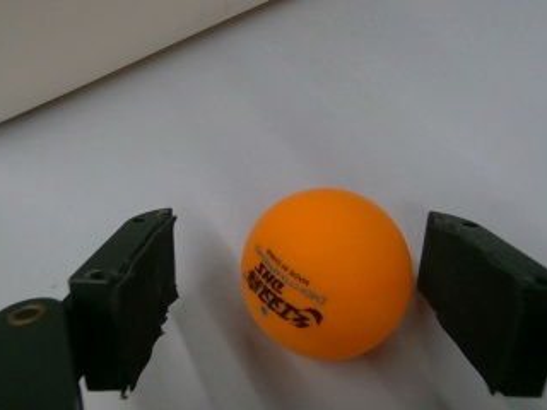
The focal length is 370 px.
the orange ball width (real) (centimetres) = 4
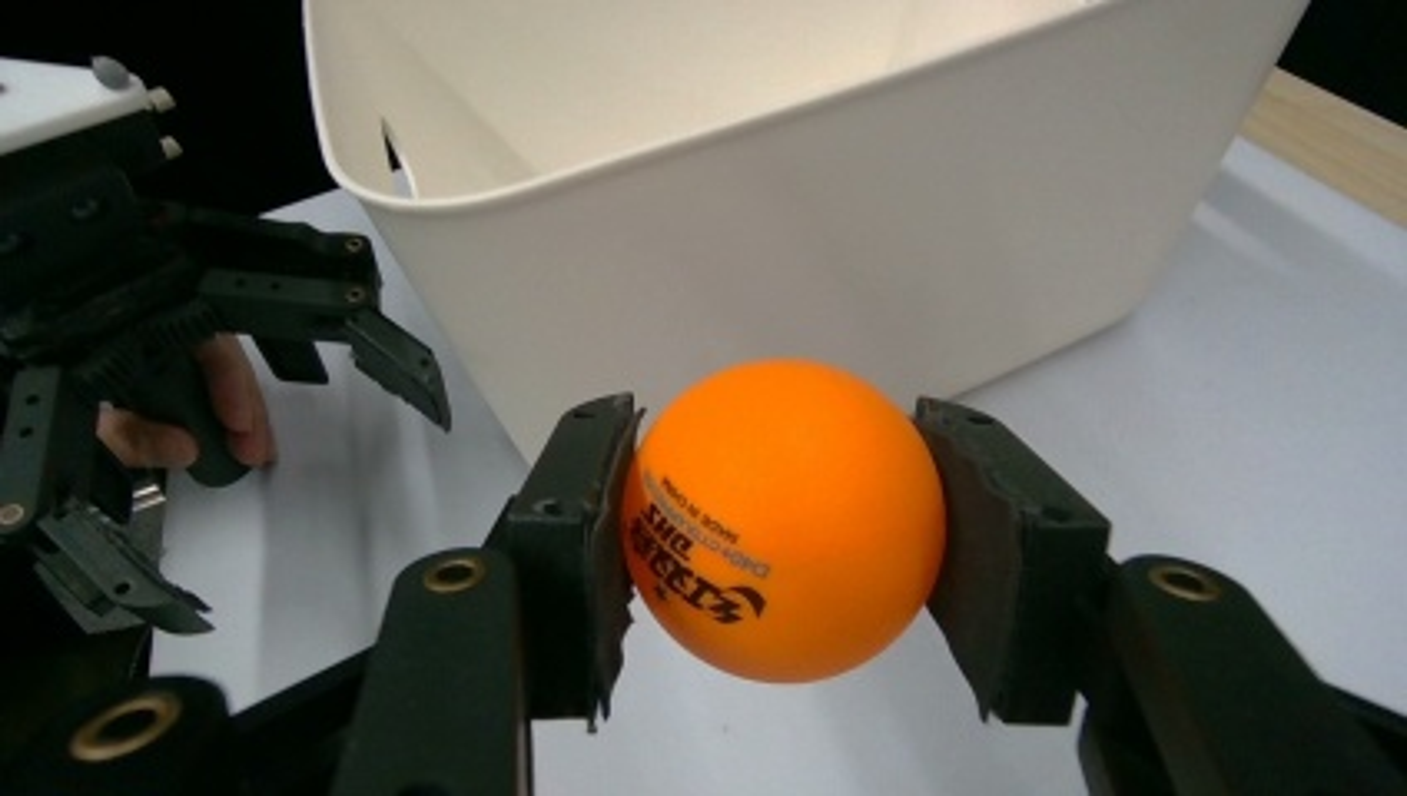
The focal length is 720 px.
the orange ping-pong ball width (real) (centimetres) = 3
